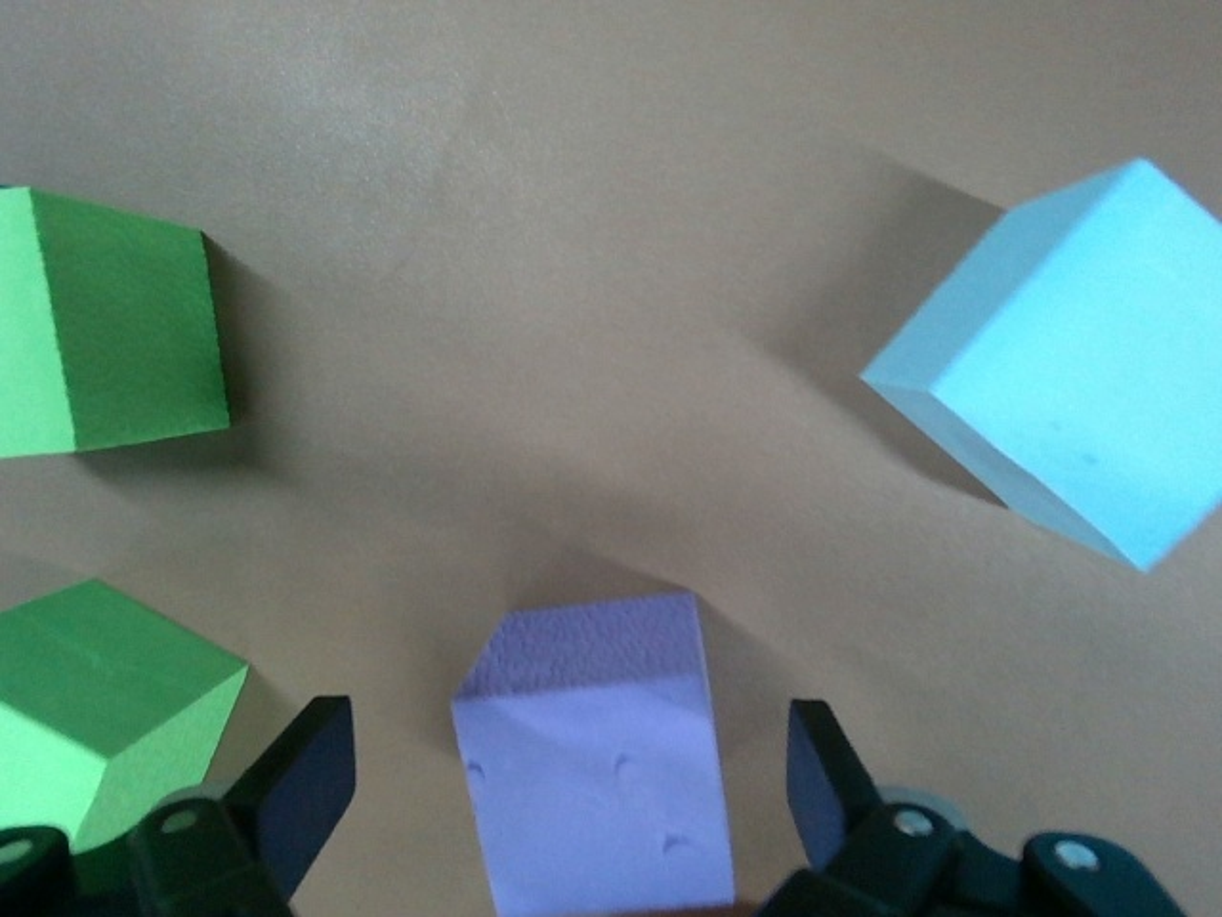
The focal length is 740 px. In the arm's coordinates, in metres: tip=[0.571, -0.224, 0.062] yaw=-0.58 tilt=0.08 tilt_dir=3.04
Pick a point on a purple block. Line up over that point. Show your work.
Purple block: at (598, 755)
Where the gripper would land: (574, 731)
Error right in the image ≈ 0.005 m
Error up in the image ≈ -0.005 m
Image right, in the arm's axes = (cos(yaw), sin(yaw)) = (cos(-0.58), sin(-0.58)) = (0.836, -0.548)
Image up, in the arm's axes = (-sin(yaw), cos(yaw)) = (0.548, 0.836)
Move = error right · image right + error up · image up = 0.005 · (0.836, -0.548) + (-0.005) · (0.548, 0.836) = (0.001, -0.007) m
Goal = tip + move = (0.571, -0.224) + (0.001, -0.007) = (0.572, -0.231) m
Distance to move = √(0.001² + (-0.007)²) = 0.007 m
Lined up before moving (within 0.02 m)? 0.007 < 0.02, so yes
